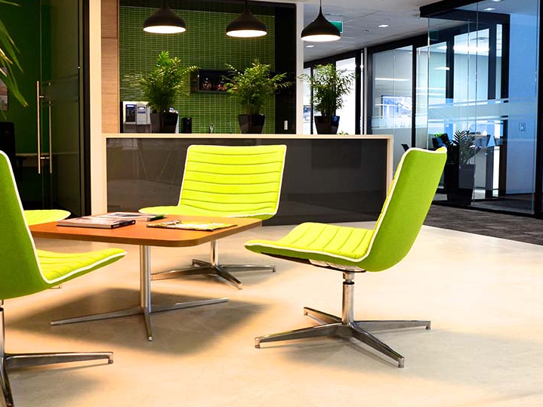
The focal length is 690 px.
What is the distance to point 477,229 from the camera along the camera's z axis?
7.38 metres

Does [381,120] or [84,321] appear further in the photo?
[381,120]

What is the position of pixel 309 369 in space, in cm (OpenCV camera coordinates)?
(15, 65, 272)

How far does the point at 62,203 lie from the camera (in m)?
6.31

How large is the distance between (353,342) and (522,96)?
6466 millimetres

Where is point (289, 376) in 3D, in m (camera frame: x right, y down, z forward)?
(0.07, 0.66, 2.64)

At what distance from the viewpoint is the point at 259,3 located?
998cm

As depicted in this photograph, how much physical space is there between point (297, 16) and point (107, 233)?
7833mm

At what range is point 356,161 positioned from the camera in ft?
24.5

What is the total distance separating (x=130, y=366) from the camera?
2679 mm

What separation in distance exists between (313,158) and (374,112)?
7389 mm

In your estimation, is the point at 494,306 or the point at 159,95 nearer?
the point at 494,306

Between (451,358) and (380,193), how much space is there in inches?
188

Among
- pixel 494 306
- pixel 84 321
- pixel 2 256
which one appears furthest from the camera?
pixel 494 306

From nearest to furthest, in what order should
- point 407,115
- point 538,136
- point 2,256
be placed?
point 2,256
point 538,136
point 407,115

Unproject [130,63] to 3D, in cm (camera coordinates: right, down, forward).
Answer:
(-202, -201, 972)

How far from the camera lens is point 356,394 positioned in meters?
2.47

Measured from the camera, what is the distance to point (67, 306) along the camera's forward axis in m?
3.61

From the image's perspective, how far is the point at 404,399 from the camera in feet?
8.02

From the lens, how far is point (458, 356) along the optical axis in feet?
9.73

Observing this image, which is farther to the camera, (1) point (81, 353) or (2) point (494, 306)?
(2) point (494, 306)

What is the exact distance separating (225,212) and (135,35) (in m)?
5.89

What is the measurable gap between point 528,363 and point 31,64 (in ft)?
19.2
